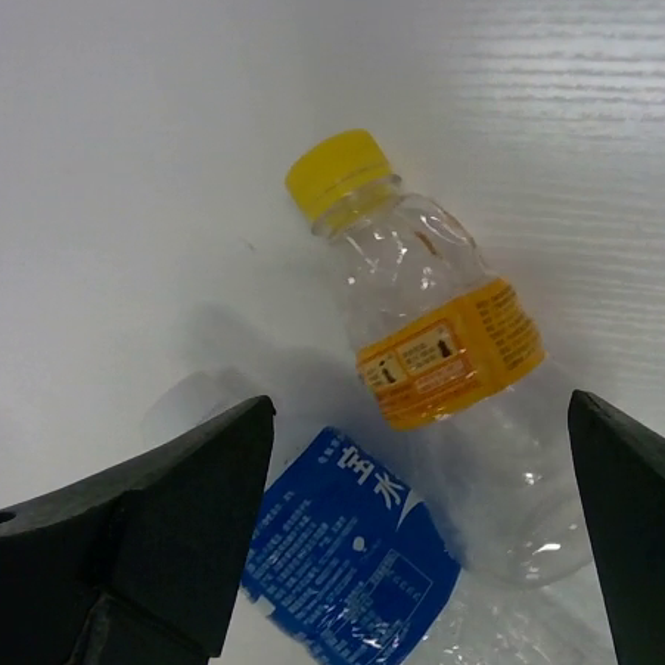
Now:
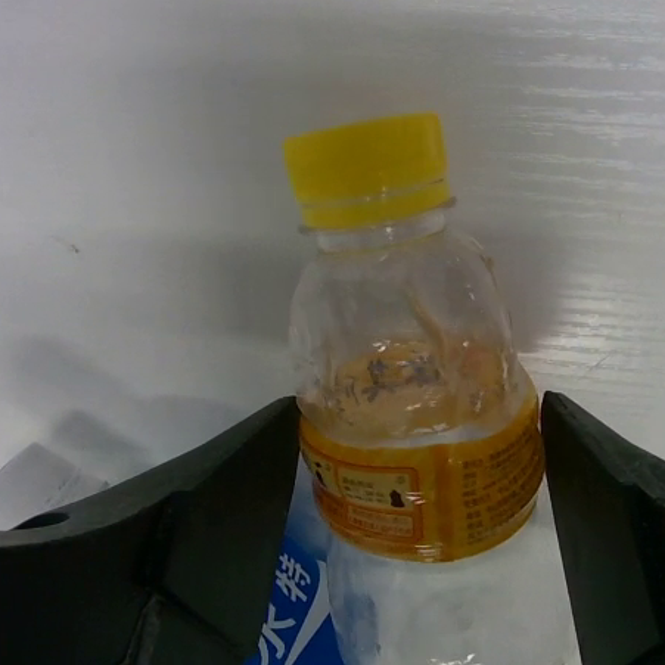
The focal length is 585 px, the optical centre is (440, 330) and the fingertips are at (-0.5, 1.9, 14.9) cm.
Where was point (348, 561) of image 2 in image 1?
[428, 440]
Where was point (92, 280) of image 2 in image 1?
[258, 269]
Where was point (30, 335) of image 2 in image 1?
[211, 304]
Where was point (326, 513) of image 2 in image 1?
[398, 408]
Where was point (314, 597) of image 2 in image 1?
[406, 499]
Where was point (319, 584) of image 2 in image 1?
[409, 489]
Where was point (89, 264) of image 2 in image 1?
[258, 257]
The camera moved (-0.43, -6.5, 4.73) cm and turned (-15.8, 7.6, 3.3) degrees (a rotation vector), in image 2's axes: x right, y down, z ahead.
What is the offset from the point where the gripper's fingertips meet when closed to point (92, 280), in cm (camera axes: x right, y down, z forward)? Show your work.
In image 1: (258, 269)
Lens distortion: small
Without the rotation = (258, 269) rotated by (15.8, -7.6, -3.3) degrees = (143, 103)
Parallax in y = 103 − 280 = -177 px
Pixels from centre = 103 − 330 = -227 px
Depth = (focal length × move down − pixels from centre × move ahead) / parallax = (585 × (-6.5) − (-227) × 4.73) / (-177) = (-3802.5 − (-1073.71)) / (-177) = -2728.79 / (-177) = 15.4 cm
Right of the camera = (x − centre x) × depth / focal length = (92 − 440) × 15.4 / 585 = -9.2 cm
Down from the camera = (y − centre y) × depth / focal length = (280 − 330) × 15.4 / 585 = -1.3 cm
From the fingertips = (right, down, depth) − fingertips = (-9.2, -1.3, 15.4) − (-0.5, 1.9, 14.9) = (-8.7, -3.2, 0.5) cm
Between the fingers? no
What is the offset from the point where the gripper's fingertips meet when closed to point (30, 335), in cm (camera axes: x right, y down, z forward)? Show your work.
In image 1: (211, 304)
Lens distortion: small
Without the rotation = (211, 304) rotated by (15.8, -7.6, -3.3) degrees = (95, 146)
Parallax in y = 146 − 335 = -189 px
Pixels from centre = 146 − 330 = -184 px
Depth = (focal length × move down − pixels from centre × move ahead) / parallax = (585 × (-6.5) − (-184) × 4.73) / (-189) = (-3802.5 − (-870.32)) / (-189) = -2932.18 / (-189) = 15.5 cm
Right of the camera = (x − centre x) × depth / focal length = (30 − 440) × 15.5 / 585 = -10.9 cm
Down from the camera = (y − centre y) × depth / focal length = (335 − 330) × 15.5 / 585 = 0.1 cm
From the fingertips = (right, down, depth) − fingertips = (-10.9, 0.1, 15.5) − (-0.5, 1.9, 14.9) = (-10.4, -1.8, 0.6) cm
Between the fingers? no
